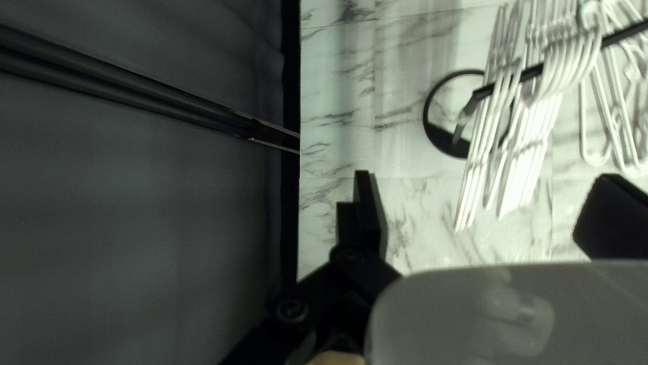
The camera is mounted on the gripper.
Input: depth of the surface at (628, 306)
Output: 74 millimeters.
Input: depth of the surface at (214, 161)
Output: 671 millimeters.
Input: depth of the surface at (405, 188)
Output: 716 millimeters.
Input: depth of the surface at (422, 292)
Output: 78 millimeters.
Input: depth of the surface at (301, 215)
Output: 773 millimeters.
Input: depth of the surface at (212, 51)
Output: 663 millimeters.
